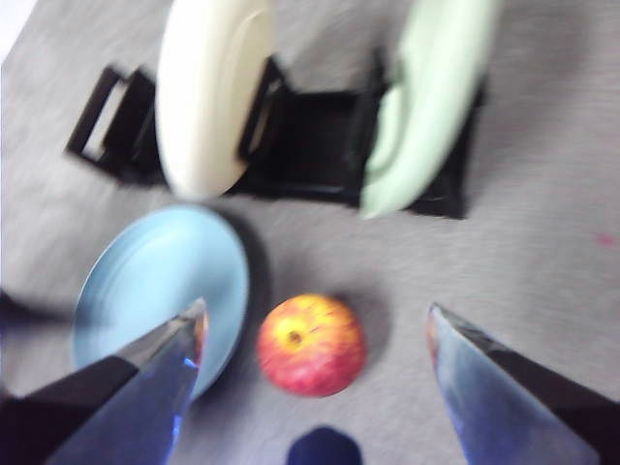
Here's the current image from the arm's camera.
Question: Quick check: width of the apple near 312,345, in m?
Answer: Around 0.08 meters, I'd say.

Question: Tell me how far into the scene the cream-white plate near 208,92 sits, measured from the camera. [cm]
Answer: Depth: 29 centimeters.

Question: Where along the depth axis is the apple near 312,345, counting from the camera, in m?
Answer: Around 0.28 meters.

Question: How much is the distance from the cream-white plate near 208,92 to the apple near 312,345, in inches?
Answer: My estimate is 7 inches.

